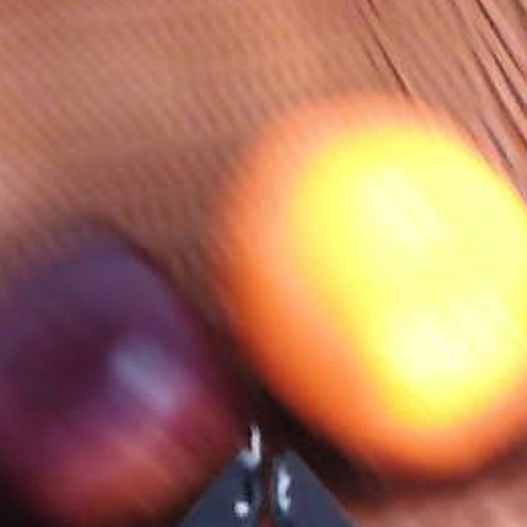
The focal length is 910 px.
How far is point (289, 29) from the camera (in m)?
0.29
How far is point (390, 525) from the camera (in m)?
0.19
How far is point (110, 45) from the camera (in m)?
0.28
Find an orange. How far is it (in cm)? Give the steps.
Position in the image: (384, 265)
Edges: (280, 397), (501, 175)
Apparent span = √((501 − 280)² + (397 − 175)²) = 313 px
Physical span ≈ 7.3 cm
Depth = focal length × physical span / apparent span = 910 × 7.3 / 313 = 21.2 cm
